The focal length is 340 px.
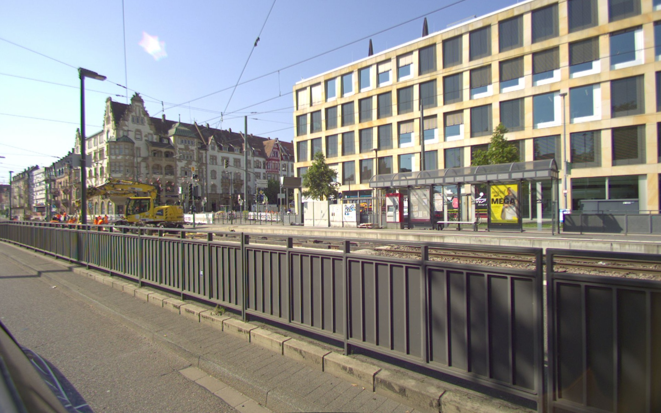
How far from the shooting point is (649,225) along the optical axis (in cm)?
1258

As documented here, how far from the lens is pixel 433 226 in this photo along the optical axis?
58.9 ft

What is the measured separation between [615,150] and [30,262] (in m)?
36.1

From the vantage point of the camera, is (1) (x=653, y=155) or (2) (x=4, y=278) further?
(1) (x=653, y=155)

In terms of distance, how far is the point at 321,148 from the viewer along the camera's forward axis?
154 ft

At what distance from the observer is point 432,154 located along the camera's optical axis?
3695 centimetres

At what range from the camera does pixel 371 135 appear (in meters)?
41.7

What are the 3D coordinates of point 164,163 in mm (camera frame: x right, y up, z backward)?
(-34486, 8593, -73483)

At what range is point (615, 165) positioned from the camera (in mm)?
27119

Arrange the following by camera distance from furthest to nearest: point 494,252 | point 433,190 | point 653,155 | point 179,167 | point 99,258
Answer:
point 179,167 → point 653,155 → point 433,190 → point 494,252 → point 99,258

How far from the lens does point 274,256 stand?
8.48 meters

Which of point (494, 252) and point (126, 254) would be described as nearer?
point (126, 254)

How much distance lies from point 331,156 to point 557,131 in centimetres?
2540

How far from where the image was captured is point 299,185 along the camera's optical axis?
25.0 meters

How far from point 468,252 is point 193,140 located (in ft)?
254

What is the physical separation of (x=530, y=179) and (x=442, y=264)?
28.5 feet

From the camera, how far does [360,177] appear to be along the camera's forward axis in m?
43.2

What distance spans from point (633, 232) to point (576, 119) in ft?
66.0

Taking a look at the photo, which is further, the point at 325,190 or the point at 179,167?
the point at 179,167

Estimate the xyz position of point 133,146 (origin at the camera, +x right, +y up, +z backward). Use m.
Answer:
(-39.55, 11.69, -70.66)

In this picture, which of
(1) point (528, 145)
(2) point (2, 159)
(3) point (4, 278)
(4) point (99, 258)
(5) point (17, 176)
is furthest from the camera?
(5) point (17, 176)

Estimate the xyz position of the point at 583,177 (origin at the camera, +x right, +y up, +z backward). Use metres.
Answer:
(21.32, 2.27, -28.35)

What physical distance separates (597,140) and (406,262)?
2756cm
